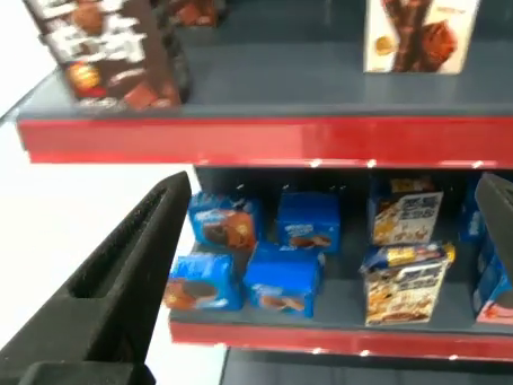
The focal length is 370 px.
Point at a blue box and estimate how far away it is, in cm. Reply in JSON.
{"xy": [228, 224], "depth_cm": 67.2}
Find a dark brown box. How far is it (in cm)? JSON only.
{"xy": [105, 33], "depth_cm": 26.5}
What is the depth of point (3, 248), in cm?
152.7
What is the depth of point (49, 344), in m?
0.068
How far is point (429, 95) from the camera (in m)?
0.305
